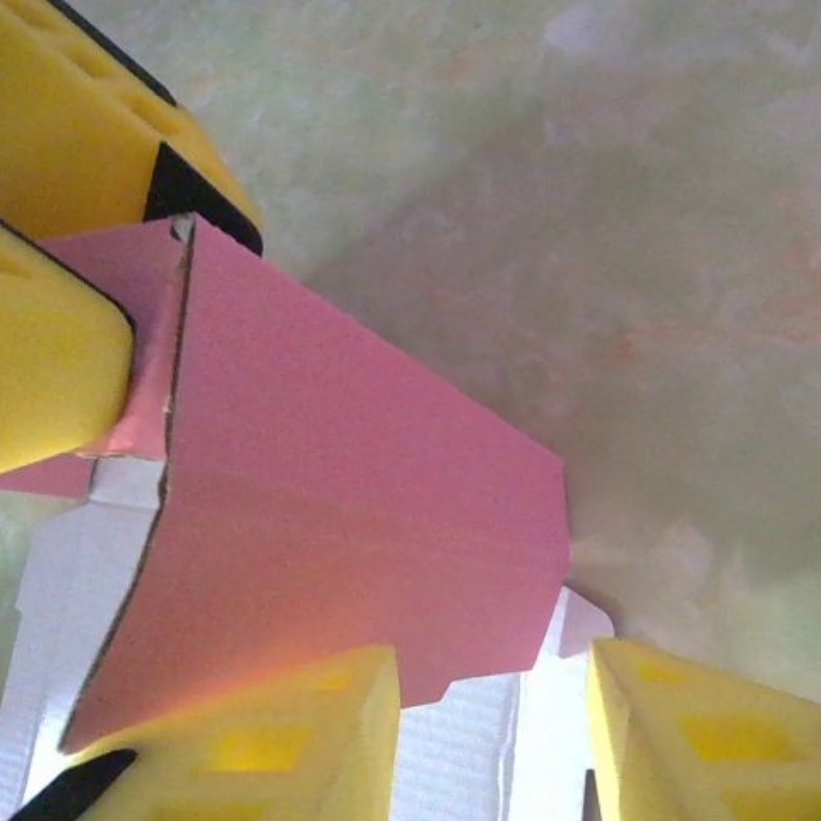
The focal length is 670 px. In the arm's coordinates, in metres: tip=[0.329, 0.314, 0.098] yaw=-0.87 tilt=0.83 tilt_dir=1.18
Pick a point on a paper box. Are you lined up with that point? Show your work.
Paper box: pixel (356, 496)
Where the gripper would land if it went straight down: (646, 639)
Gap right in the image ≈ -0.015 m
Gap up in the image ≈ 0.024 m
Image right, in the arm's axes = (cos(yaw), sin(yaw)) = (cos(-0.87), sin(-0.87)) = (0.645, -0.764)
Image up, in the arm's axes = (-sin(yaw), cos(yaw)) = (0.764, 0.645)
Move = gap right × image right + gap up × image up = -0.015 × (0.645, -0.764) + 0.024 × (0.764, 0.645) = (0.009, 0.027) m
New position = tip + move = (0.329, 0.314) + (0.009, 0.027) = (0.338, 0.341) m
Length of the move = √(0.009² + 0.027²) = 0.028 m
Lined up (within 0.02 m)? 0.028 ≥ 0.02, so no
